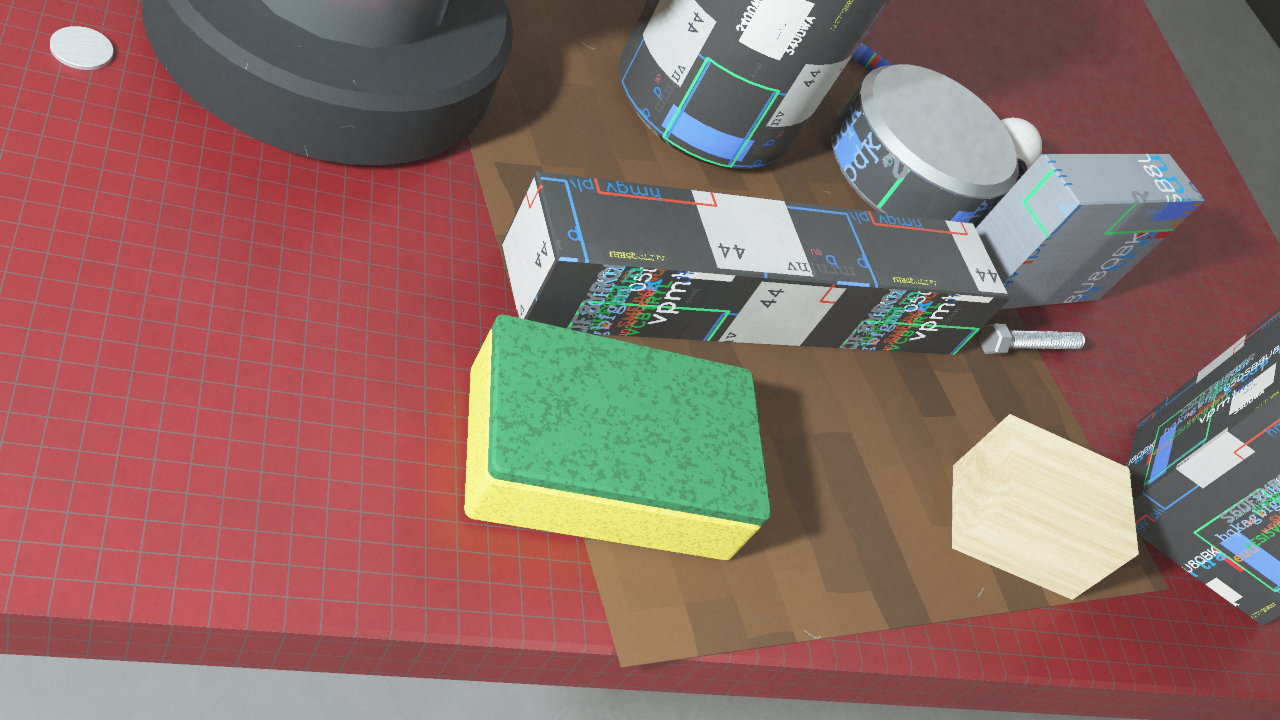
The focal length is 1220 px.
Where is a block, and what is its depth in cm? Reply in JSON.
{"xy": [1043, 508], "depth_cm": 42.9}
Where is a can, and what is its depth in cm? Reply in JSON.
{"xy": [923, 146], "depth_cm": 54.2}
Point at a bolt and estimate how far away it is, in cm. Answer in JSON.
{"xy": [1013, 339], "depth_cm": 52.8}
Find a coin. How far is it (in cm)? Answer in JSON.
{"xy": [81, 48], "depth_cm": 42.6}
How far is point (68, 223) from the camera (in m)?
0.38
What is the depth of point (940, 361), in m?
0.51
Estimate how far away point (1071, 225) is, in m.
0.51
